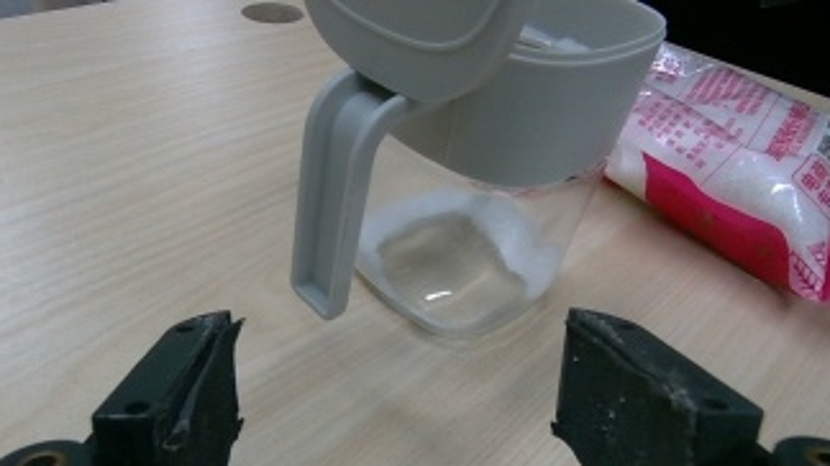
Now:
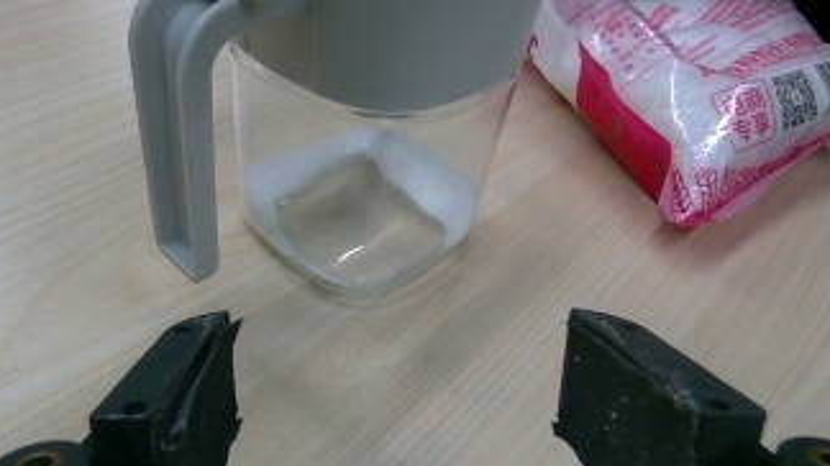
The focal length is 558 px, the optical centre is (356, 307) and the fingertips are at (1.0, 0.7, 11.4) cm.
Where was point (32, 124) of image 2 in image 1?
[160, 168]
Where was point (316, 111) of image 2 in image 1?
[434, 178]
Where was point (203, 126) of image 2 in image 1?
[361, 194]
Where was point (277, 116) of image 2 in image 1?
[395, 178]
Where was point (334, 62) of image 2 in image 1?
[466, 144]
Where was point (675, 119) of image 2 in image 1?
[773, 204]
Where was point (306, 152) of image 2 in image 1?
[409, 206]
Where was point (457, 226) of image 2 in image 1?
[538, 281]
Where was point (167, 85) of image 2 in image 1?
[330, 157]
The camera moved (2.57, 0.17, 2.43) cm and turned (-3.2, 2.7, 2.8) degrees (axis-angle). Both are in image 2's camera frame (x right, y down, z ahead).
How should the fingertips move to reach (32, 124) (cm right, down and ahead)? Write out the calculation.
Match in image 1: (160, 168)
Lens distortion: small
With the camera's turn undone = (160, 168) rotated by (3.2, -2.7, -2.8) degrees = (119, 142)
Parallax in x = 119 - 32 = 87 px
Pixels from centre = 119 - 356 = -237 px
Depth = (focal length * move right - pixels from centre * move ahead) / parallax = (558 * 2.57 - (-237) * 2.43) / 87 = (1434.06 - (-575.91)) / 87 = 2009.97 / 87 = 23.1 cm
Right of the camera ~ -13.6 cm
Down from the camera ~ -7.7 cm
From the fingertips = (right, down, depth) - fingertips = (-13.6, -7.7, 23.1) - (1.0, 0.7, 11.4) = (-14.6, -8.4, 11.7) cm
Between the fingers? no
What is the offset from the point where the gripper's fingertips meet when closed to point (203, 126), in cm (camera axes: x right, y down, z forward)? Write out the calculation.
Match in image 1: (361, 194)
Lens distortion: small
With the camera's turn undone = (361, 194) rotated by (3.2, -2.7, -2.8) degrees = (328, 162)
Parallax in x = 328 - 203 = 125 px
Pixels from centre = 328 - 356 = -28 px
Depth = (focal length * move right - pixels from centre * move ahead) / parallax = (558 * 2.57 - (-28) * 2.43) / 125 = (1434.06 - (-68.04)) / 125 = 1502.1 / 125 = 12.0 cm
Right of the camera = (x - centre x) * depth / focal length = (203 - 356) * 12.0 / 558 = -3.3 cm
Down from the camera = (y - centre y) * depth / focal length = (126 - 307) * 12.0 / 558 = -3.9 cm
From the fingertips = (right, down, depth) - fingertips = (-3.3, -3.9, 12.0) - (1.0, 0.7, 11.4) = (-4.3, -4.6, 0.6) cm
Between the fingers? no
